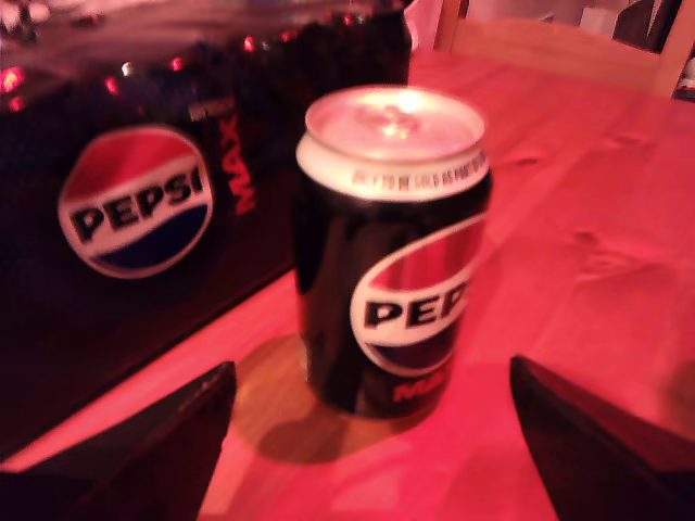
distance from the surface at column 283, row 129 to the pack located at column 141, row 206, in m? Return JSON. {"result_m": 0.08}
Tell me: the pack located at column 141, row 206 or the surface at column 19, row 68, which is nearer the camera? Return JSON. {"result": "surface at column 19, row 68"}
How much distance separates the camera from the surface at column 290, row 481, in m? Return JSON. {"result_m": 0.18}
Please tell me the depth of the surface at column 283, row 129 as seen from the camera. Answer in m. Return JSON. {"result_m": 0.23}
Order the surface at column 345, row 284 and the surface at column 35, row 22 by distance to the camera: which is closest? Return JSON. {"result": "surface at column 345, row 284"}
